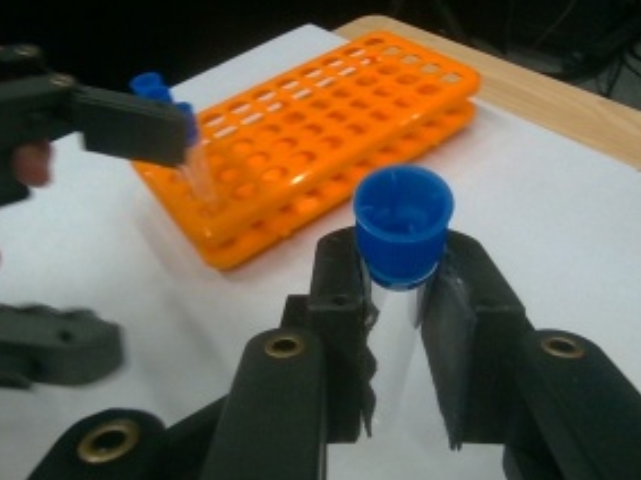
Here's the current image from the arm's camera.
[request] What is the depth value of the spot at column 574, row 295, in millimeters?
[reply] From where the picture was taken, the spot at column 574, row 295 is about 274 mm away.
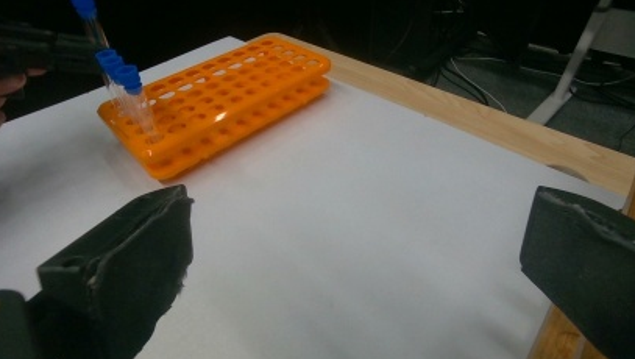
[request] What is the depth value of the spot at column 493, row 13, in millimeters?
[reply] From where the picture was taken, the spot at column 493, row 13 is about 1657 mm away.
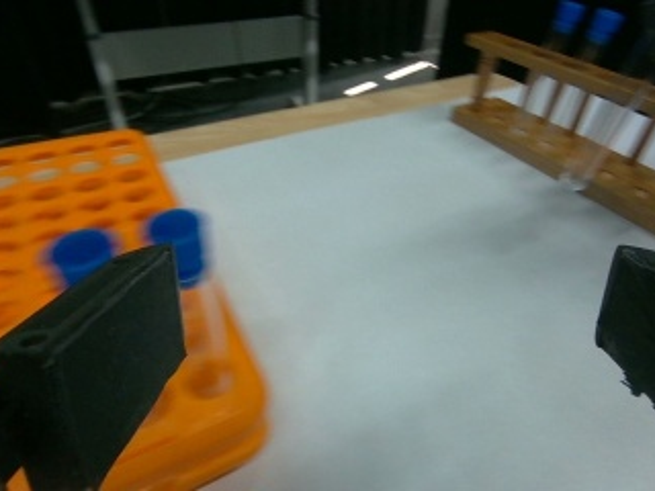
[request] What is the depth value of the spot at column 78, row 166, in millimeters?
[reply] From where the picture was taken, the spot at column 78, row 166 is about 281 mm away.
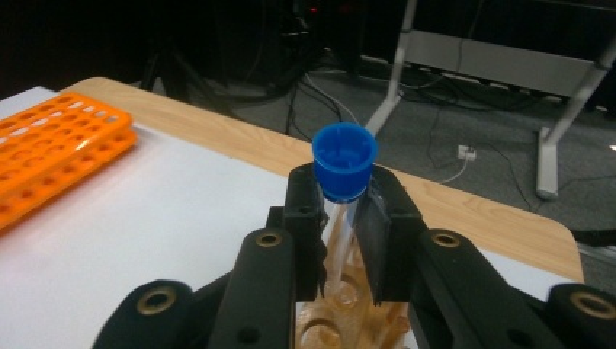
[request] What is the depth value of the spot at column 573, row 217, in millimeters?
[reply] From where the picture was taken, the spot at column 573, row 217 is about 1183 mm away.
